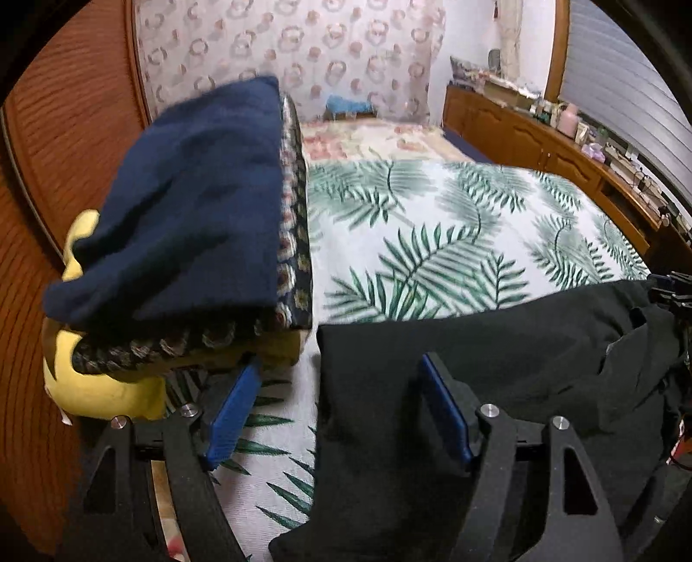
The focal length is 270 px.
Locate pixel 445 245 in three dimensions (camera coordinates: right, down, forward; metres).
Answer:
(0.088, -0.038, 0.207)

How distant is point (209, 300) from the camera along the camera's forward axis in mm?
88

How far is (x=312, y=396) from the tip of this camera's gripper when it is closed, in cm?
2.4

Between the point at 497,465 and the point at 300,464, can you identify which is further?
the point at 300,464

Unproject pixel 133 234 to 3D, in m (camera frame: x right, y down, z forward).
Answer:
(-0.123, -0.034, 0.123)

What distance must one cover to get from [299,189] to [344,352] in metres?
0.099

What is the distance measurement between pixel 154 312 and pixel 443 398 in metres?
0.117

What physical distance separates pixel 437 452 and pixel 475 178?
1.057 feet

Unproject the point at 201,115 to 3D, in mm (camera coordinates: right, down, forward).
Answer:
(-110, -140, 158)

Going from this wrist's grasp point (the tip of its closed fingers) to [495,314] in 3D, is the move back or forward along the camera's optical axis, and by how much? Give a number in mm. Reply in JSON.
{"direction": "forward", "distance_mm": 25}

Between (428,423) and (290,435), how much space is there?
2.69 inches

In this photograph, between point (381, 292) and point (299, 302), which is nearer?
point (299, 302)

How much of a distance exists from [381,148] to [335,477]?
3.592ft

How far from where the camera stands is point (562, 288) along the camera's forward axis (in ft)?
0.598

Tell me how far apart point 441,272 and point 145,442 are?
198 mm

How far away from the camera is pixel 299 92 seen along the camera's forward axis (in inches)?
58.17

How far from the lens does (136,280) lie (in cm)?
9.0

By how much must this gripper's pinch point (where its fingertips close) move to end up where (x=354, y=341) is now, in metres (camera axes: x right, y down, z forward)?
(0.008, -0.008, 0.014)

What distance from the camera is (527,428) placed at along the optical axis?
2.44 inches

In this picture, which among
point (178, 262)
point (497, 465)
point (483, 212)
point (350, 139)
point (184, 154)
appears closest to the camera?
point (497, 465)

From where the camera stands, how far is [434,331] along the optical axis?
0.148 m

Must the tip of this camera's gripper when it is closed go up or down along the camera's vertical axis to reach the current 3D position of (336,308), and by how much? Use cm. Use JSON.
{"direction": "up", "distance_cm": 2.5}

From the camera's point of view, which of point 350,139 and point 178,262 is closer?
point 178,262

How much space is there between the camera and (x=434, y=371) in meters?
0.099

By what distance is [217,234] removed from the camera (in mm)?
95

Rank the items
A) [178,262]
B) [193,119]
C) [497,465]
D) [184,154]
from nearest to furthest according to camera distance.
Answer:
1. [497,465]
2. [178,262]
3. [184,154]
4. [193,119]

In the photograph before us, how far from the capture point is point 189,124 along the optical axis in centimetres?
15.5
